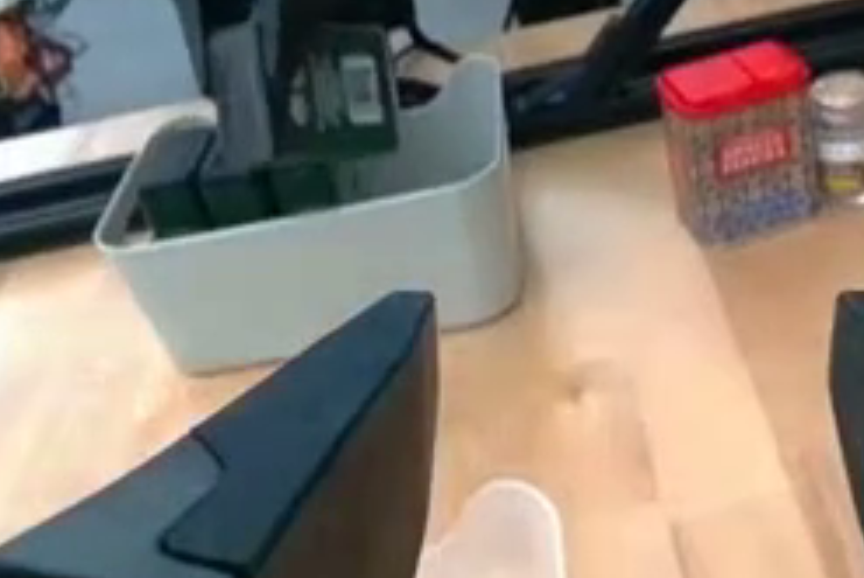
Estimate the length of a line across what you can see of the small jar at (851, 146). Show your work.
Actual size ≈ 6.6 cm
Edge pixels: (843, 71), (858, 203)
Size in the image = √((858 − 843)² + (203 − 71)²) = 133 px
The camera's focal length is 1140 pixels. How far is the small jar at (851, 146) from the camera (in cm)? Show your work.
Depth = focal length × actual size ÷ size in the image = 1140 × 6.6 ÷ 133 = 56.6 cm
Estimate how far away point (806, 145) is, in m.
0.545
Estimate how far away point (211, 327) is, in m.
0.532
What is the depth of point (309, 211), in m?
0.549
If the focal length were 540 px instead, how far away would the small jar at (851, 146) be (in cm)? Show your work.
Depth = focal length × actual size ÷ size in the image = 540 × 6.6 ÷ 133 = 26.8 cm
